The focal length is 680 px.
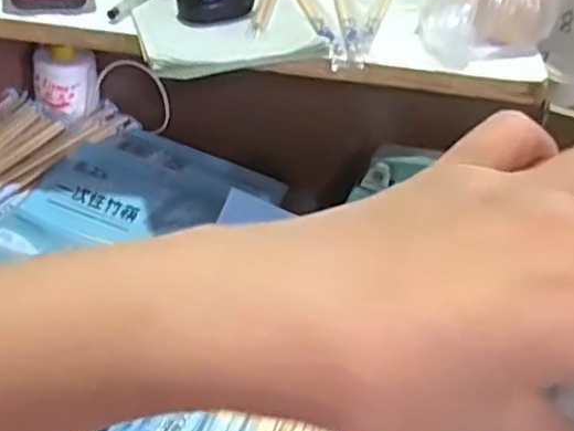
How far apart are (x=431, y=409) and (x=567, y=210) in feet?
0.207

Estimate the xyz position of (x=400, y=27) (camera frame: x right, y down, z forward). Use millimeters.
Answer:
(98, -166, 616)

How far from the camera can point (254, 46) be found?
0.557m

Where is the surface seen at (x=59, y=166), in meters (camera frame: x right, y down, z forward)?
(-0.232, -0.050, 0.677)

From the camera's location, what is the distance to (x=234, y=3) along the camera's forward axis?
60.1 cm

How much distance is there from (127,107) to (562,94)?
0.458 m

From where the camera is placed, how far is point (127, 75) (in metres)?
0.762

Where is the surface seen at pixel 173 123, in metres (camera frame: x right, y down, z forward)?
(-0.131, -0.105, 0.775)

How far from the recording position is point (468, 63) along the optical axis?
57.8 cm

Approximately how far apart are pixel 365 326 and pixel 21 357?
3.31 inches

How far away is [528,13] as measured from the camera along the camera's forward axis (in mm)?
575

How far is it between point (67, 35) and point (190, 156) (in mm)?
199

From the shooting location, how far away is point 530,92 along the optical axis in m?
0.576

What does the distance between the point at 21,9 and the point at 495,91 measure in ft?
1.342

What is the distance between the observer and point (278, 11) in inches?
24.42

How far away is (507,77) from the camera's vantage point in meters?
0.575

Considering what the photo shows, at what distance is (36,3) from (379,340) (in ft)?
1.719

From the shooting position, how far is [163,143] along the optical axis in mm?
771
